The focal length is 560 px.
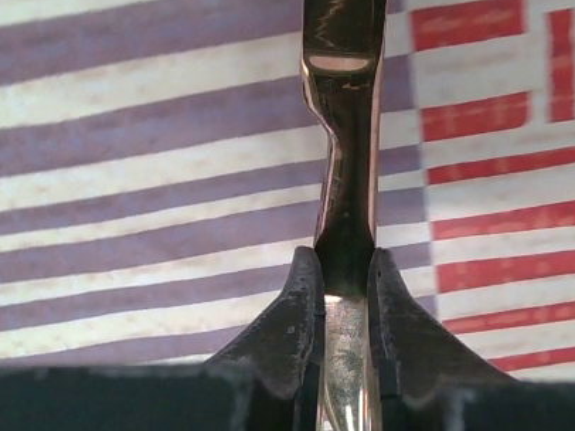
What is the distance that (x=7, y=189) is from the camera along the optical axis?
183 mm

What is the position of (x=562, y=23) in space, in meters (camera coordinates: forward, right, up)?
(0.143, 0.076, 0.053)

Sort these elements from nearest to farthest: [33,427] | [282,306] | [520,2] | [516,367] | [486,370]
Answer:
[33,427]
[486,370]
[282,306]
[520,2]
[516,367]

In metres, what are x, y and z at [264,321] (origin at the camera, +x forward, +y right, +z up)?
(0.096, -0.004, -0.018)

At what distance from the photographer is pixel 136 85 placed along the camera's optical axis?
0.17 metres

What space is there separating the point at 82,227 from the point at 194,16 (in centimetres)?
7.6

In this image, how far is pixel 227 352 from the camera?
84mm

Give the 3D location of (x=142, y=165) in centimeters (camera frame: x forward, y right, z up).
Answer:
(17.4, -4.4, 1.5)

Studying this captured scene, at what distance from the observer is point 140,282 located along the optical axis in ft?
0.62

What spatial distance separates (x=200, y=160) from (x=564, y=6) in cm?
11.4

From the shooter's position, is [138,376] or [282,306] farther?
[282,306]

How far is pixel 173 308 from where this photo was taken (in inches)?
7.57

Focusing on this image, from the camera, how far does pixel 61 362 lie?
0.21 m

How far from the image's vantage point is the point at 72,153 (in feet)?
0.58

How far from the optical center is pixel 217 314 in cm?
19.1

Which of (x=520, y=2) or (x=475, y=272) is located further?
(x=475, y=272)

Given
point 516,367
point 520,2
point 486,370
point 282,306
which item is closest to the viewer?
point 486,370

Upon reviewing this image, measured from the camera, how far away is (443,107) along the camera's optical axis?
0.16 m

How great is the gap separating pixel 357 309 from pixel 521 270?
0.209 ft

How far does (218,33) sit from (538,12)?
8.9 centimetres

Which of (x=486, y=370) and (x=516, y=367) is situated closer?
(x=486, y=370)

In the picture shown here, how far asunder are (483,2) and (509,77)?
2.2 cm
